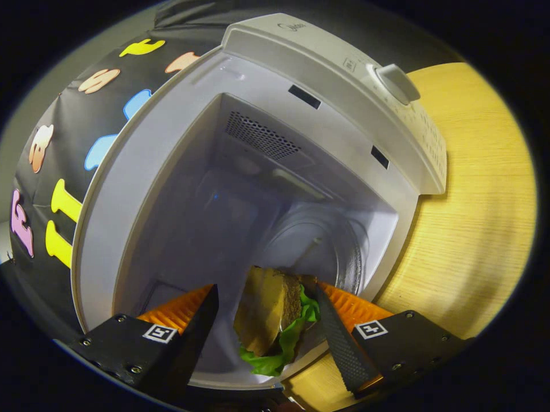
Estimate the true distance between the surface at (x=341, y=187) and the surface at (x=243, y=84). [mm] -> 117 millimetres
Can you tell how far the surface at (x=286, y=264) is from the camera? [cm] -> 26.2 centimetres
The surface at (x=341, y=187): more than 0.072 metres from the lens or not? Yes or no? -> yes
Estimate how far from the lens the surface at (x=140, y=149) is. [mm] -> 66 millimetres
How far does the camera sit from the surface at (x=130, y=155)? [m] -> 0.064 metres
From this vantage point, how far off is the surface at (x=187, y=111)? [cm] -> 7.4 centimetres
